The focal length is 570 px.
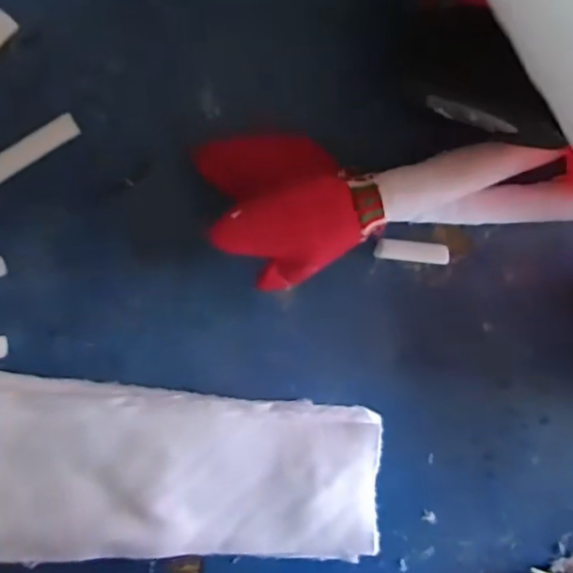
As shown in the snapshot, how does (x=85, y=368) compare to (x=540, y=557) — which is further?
(x=540, y=557)

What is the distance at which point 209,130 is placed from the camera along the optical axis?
0.416 meters

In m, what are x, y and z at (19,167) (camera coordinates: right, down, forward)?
(-0.183, -0.081, 0.393)

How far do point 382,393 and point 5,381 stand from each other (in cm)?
28.1

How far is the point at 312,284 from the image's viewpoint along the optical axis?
44.0cm

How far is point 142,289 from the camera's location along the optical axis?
0.426 metres

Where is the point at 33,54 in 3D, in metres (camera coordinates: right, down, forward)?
(-0.172, -0.158, 0.390)

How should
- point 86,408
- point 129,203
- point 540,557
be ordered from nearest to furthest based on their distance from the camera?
point 86,408, point 129,203, point 540,557

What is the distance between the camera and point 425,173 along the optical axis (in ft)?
1.277

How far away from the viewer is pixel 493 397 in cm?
47.9

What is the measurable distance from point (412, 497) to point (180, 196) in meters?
0.312

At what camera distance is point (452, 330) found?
467 millimetres

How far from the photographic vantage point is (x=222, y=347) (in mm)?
437

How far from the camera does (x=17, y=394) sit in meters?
0.371

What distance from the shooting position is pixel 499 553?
1.636 ft

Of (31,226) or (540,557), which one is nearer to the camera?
(31,226)

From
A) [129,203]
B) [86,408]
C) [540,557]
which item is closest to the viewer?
[86,408]

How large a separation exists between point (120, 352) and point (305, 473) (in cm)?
16.3

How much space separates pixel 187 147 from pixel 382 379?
0.237 metres

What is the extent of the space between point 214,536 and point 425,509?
193 mm

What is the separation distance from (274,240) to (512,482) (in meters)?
0.308

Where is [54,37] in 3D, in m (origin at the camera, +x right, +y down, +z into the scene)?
(-0.158, -0.170, 0.391)
